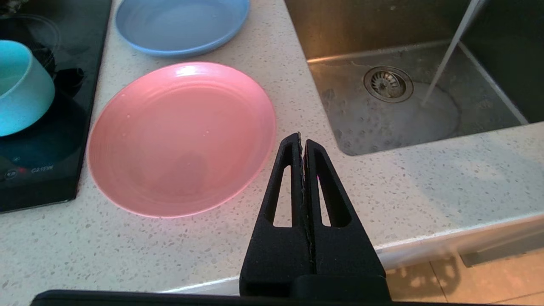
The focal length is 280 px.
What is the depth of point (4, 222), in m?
0.28
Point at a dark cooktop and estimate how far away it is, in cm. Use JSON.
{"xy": [59, 26], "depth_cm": 42.6}
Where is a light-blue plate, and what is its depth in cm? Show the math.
Pixel: (171, 28)
Edge pixels: (117, 28), (240, 28)
Size in pixels = 240 - 117 = 123 px
Physical size ≈ 17.3 cm
Distance from the camera = focal length × physical size / size in pixels = 280 × 17.3 / 123 = 39.4 cm
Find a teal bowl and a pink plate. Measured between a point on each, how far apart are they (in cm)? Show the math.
Teal bowl: pixel (27, 86), depth ≈ 29.2 cm
Pink plate: pixel (182, 139), depth ≈ 31.5 cm
Difference in the image plane ≈ 16.8 cm
Depth difference = 31.5 - 29.2 = 2.3 cm
Total distance = √(difference in the image plane² + depth difference²) = √(16.8² + 2.3²) = 17.0 cm
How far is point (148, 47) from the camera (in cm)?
39.0
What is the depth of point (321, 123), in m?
0.33
